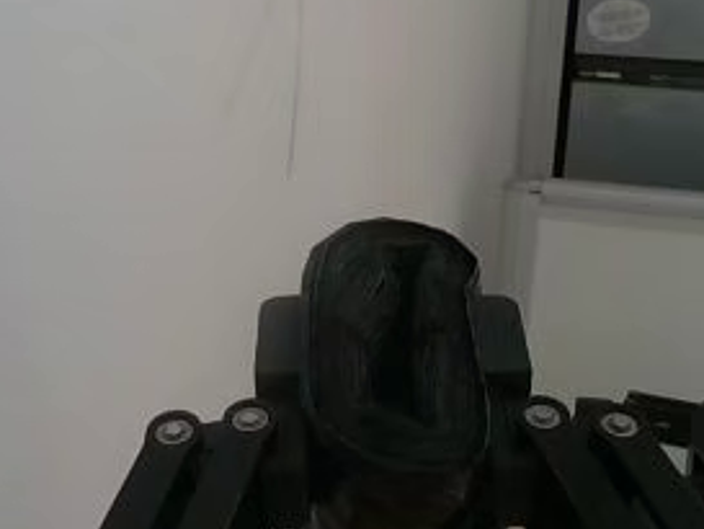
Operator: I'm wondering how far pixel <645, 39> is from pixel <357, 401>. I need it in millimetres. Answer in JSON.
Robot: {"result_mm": 1413}
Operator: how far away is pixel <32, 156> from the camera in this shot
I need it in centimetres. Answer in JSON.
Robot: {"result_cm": 33.9}
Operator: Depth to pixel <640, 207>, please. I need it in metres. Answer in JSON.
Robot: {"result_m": 1.096}
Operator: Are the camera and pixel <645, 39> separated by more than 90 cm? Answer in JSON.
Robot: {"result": true}
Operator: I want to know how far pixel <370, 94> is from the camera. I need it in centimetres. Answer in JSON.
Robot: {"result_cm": 72.2}
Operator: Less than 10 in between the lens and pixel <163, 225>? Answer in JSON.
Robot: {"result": false}
